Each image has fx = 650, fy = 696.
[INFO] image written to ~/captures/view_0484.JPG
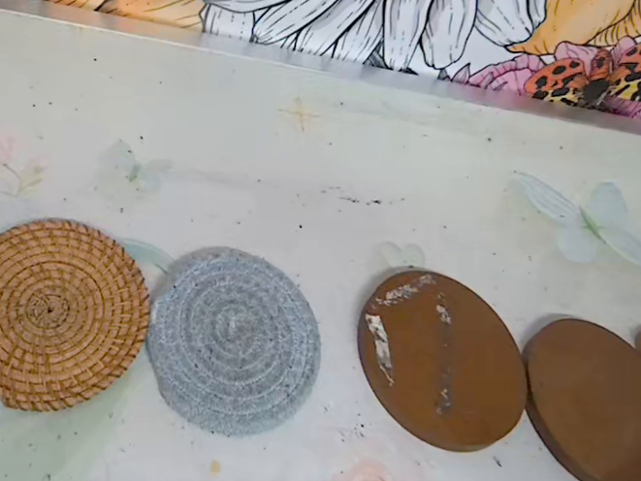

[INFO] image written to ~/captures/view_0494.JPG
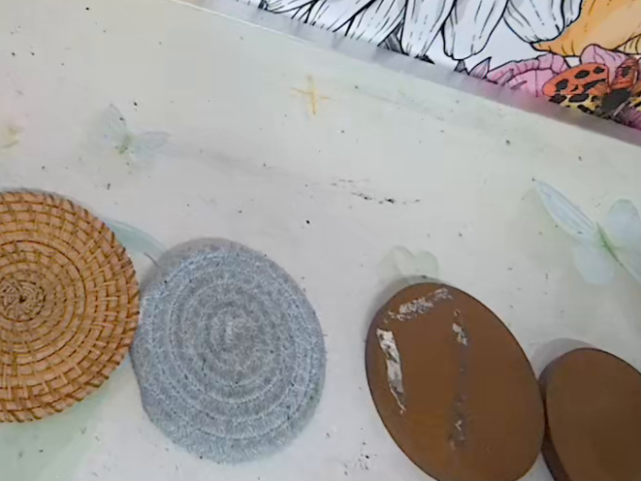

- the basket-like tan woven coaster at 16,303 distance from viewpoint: 305 mm.
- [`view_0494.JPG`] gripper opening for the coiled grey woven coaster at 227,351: 101 mm.
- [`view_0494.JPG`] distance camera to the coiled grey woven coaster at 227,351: 331 mm.
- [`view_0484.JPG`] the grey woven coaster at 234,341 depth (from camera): 381 mm.
